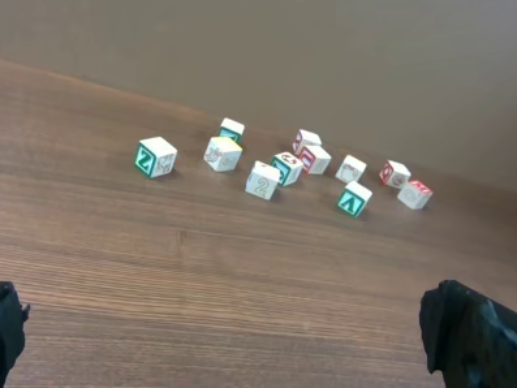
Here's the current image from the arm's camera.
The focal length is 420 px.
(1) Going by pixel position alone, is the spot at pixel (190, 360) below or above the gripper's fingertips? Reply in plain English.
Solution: The spot at pixel (190, 360) appears below the gripper's fingertips in the picture.
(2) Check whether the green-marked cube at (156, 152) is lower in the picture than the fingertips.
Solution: No.
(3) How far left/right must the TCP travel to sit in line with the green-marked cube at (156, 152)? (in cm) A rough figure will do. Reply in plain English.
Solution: Measured sideways from the fingers, the position of the green-marked cube at (156, 152) is 7 cm to the left.
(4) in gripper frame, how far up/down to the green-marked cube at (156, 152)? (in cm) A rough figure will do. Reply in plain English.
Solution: For the arm to point straight at the green-marked cube at (156, 152), its up/down shift in the gripper's frame is 12 cm down.
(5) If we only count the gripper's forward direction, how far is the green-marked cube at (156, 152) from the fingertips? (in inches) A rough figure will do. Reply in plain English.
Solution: The gripper's remaining advance to be level with the green-marked cube at (156, 152) is 13 in.
